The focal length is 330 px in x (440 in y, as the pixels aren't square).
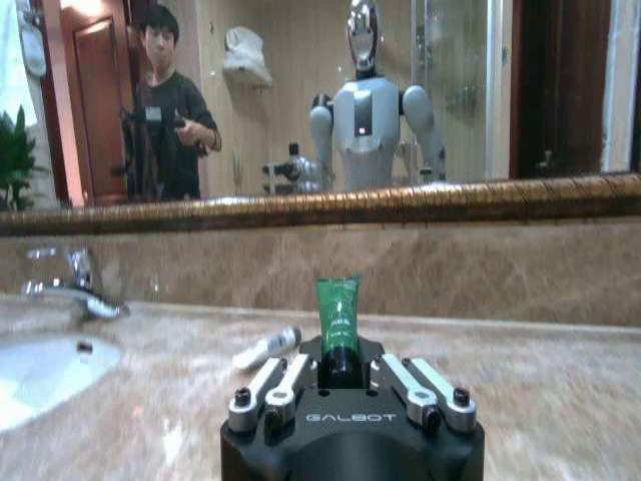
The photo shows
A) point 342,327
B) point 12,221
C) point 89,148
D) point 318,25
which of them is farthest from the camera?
point 318,25

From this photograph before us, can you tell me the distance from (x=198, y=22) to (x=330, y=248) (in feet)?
7.088

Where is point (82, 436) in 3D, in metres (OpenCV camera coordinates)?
(-0.264, 0.154, 0.353)

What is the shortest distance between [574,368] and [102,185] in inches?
107.59

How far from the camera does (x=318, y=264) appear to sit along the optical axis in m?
0.631

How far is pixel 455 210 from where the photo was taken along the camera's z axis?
0.552 meters

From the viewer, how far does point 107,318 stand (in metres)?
0.691

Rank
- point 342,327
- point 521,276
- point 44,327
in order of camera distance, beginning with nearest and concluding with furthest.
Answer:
1. point 342,327
2. point 521,276
3. point 44,327

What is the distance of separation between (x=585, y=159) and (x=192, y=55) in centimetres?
225.5

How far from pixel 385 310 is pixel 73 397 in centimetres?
48.1

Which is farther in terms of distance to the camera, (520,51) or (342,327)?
(520,51)

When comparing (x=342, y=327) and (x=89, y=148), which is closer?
(x=342, y=327)

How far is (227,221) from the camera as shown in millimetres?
673

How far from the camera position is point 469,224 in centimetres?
54.9

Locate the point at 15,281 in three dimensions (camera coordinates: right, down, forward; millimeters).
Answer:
(-792, 63, 829)

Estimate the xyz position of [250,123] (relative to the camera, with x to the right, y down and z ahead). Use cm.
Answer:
(-65.7, -83.4, 291.2)

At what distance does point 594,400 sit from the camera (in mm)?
363

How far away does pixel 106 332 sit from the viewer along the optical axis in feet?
2.055

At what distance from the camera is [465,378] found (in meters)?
0.417

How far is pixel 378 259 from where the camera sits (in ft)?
1.962

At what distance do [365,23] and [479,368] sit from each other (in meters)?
1.195

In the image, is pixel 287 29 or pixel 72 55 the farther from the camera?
pixel 287 29

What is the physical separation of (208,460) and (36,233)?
2.579 feet
